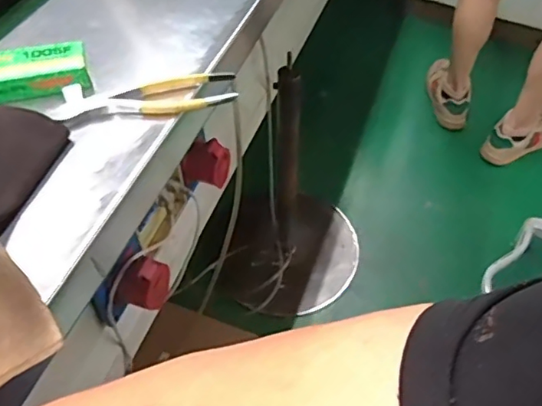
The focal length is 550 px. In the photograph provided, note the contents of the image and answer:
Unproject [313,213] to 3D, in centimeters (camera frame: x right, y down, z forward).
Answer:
(10.1, 2.4, 131.1)

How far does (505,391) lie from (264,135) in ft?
3.839

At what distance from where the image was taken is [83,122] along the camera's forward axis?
0.549 m

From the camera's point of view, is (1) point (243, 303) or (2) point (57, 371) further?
(1) point (243, 303)

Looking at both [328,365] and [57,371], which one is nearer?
[328,365]

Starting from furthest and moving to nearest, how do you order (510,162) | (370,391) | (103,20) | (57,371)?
1. (510,162)
2. (57,371)
3. (103,20)
4. (370,391)

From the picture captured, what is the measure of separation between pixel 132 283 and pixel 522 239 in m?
0.856

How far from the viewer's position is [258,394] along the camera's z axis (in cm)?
20.0

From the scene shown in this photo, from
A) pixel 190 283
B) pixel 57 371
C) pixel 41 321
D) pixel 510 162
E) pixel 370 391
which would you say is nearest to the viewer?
pixel 370 391

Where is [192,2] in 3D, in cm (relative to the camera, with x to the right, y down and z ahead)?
(-9.8, -25.3, 68.8)

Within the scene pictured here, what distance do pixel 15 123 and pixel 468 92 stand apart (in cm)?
125.3

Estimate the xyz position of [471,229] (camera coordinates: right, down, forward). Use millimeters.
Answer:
(531, 69, 1449)

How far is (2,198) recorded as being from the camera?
0.482 metres

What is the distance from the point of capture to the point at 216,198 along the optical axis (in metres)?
0.995

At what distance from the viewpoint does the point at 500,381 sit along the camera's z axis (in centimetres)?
16.5

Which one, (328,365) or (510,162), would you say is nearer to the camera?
(328,365)

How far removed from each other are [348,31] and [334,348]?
6.525 feet

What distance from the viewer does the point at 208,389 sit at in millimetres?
211

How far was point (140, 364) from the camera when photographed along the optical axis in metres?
1.051

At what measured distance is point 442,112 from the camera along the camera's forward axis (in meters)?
1.532

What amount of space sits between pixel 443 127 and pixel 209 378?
1.440 m

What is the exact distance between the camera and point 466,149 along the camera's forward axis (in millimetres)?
1442

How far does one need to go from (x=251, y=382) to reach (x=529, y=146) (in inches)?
56.28
